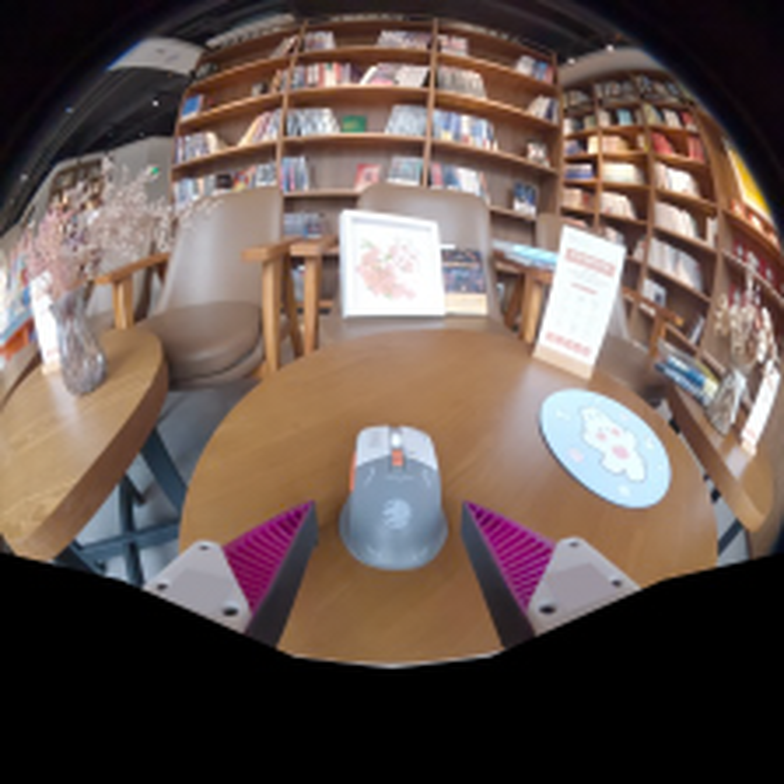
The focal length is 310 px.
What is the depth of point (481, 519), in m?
0.13
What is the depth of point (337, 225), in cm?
181.1
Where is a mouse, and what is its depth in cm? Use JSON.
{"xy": [393, 516], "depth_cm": 16.9}
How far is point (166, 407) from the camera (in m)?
1.05
